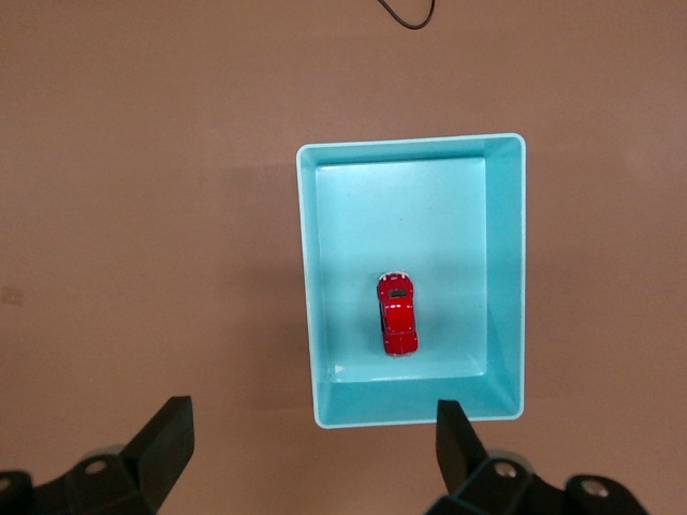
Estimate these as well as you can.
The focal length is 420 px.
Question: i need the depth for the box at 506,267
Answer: Roughly 49.7 centimetres

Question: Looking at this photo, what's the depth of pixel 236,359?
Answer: Roughly 56.9 centimetres

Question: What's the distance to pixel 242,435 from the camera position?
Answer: Roughly 58.4 centimetres

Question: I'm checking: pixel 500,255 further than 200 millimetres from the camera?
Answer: Yes

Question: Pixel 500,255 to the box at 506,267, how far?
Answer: Roughly 1.8 centimetres

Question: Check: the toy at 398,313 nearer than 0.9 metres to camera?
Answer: Yes

